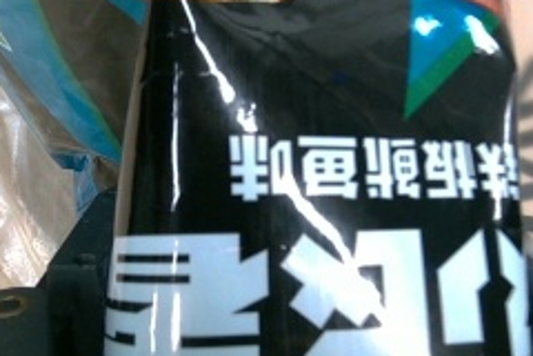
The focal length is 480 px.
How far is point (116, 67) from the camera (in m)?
0.075
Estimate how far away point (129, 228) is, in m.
0.062
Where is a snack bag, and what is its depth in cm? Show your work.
Position in the image: (318, 323)
Endpoints: (121, 191), (516, 174)
Size in the image = sqrt((516 - 121)^2 + (191 - 174)^2) = 395 px
True size ≈ 5.3 cm
Distance from the camera = focal length * true size / size in the image = 480 * 5.3 / 395 = 6.4 cm
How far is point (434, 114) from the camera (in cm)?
6.3
